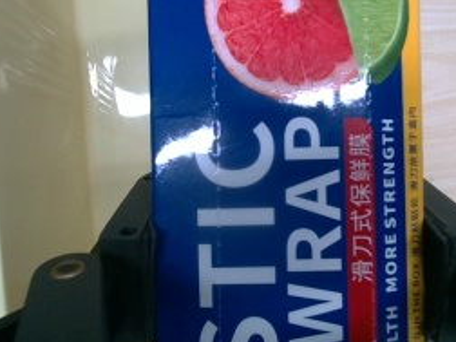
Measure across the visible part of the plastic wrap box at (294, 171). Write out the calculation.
Actual size ~ 5.4 cm
Edge pixels: (153, 174), (421, 169)
Apparent size = sqrt((421 - 153)**2 + (174 - 169)**2) = 268 px
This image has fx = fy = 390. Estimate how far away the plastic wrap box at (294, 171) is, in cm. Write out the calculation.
Depth = focal length * actual size / apparent size = 390 * 5.4 / 268 = 7.9 cm
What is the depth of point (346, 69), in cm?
7.9
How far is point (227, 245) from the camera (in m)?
0.078
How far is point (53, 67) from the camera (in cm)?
26.8
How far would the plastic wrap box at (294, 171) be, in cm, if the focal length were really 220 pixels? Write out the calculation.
Depth = focal length * actual size / apparent size = 220 * 5.4 / 268 = 4.4 cm
